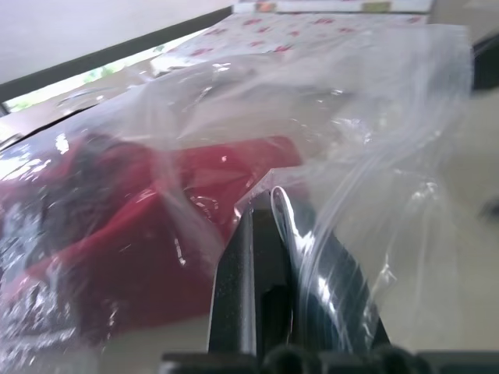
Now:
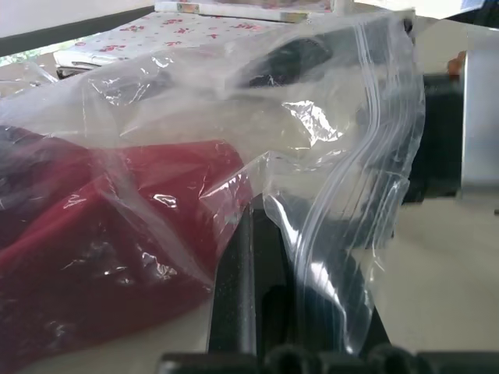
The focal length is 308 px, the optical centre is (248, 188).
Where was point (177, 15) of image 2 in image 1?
[255, 15]
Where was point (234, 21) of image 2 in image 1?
[313, 16]
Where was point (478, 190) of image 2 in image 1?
out of view
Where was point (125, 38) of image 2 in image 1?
[212, 41]
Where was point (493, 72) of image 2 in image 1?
out of view
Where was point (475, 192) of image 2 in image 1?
out of view
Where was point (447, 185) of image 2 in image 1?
moved
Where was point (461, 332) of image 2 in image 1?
out of view
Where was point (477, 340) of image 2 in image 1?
out of view
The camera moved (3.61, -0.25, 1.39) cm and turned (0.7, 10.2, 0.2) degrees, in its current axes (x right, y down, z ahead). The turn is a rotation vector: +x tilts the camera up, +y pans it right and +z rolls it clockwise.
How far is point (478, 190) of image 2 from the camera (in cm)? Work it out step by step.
Match in image 1: out of view, so can't triangulate
Estimated depth: about 9.3 cm
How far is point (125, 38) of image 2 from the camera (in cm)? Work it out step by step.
Match in image 1: (212, 41)
Lens distortion: small
With the camera's turn undone = (212, 41) rotated by (-0.7, -10.2, -0.2) degrees = (154, 40)
Parallax in x = 154 - 125 = 29 px
Pixels from centre = 154 - 248 = -94 px
Depth = (focal length * move right - pixels from centre * move ahead) / parallax = (308 * 3.61 - (-94) * 1.39) / 29 = (1111.88 - (-130.66)) / 29 = 1242.54 / 29 = 42.8 cm
